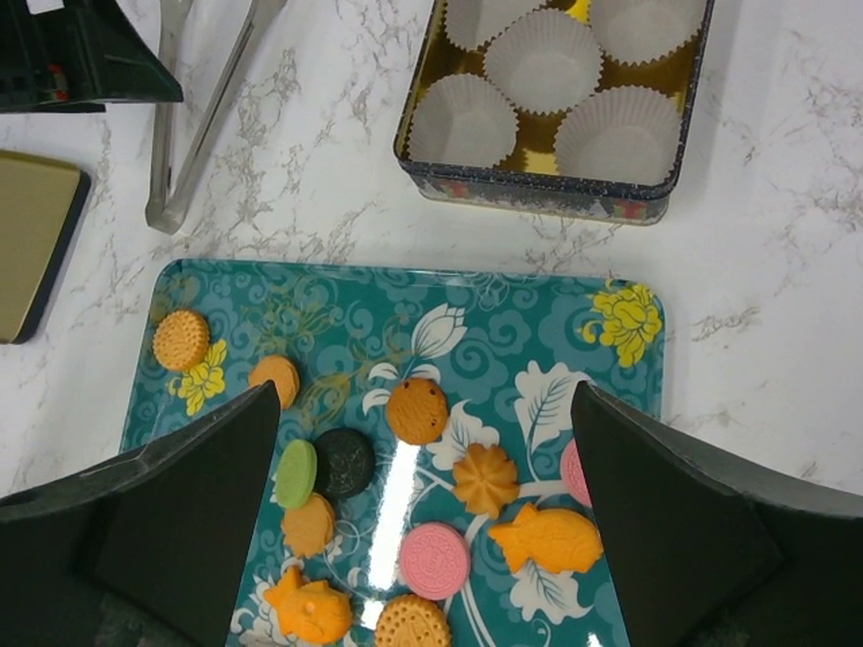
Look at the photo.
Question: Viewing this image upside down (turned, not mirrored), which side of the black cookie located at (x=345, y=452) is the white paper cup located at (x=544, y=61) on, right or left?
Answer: left

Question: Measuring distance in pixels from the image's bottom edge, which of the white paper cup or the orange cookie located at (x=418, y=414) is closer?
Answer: the orange cookie

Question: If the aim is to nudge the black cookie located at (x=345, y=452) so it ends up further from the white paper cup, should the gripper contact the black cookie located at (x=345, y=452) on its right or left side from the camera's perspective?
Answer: right

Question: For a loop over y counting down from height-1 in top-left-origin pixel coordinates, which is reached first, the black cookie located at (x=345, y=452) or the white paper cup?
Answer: the black cookie

